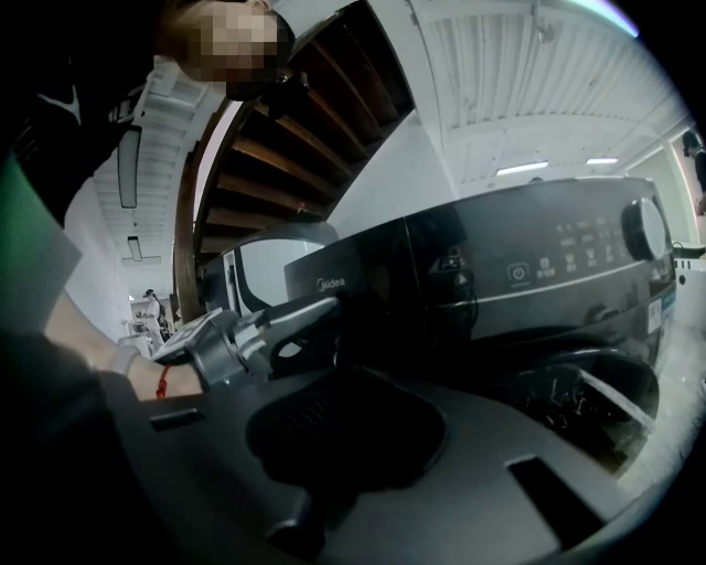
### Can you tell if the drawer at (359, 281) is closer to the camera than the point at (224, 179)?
yes

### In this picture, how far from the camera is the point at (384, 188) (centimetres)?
160.5

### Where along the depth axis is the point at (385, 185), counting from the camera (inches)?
62.9

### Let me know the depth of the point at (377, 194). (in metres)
1.642

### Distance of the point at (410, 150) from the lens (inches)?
57.0

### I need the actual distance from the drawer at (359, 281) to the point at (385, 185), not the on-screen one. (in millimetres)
1793

